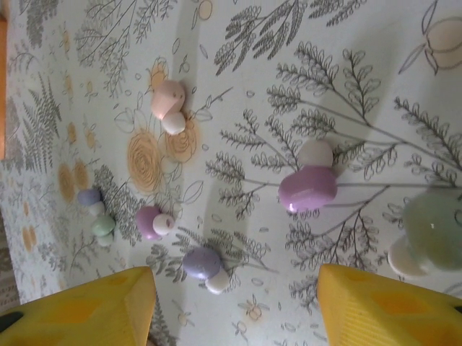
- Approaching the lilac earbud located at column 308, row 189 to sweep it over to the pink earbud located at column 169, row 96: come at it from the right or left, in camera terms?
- right
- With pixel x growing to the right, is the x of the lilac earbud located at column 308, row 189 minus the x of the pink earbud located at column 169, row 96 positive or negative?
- positive
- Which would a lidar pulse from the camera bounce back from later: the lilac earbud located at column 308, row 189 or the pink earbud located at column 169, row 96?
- the pink earbud
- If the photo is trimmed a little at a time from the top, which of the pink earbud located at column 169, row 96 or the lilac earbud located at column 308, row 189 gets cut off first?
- the pink earbud
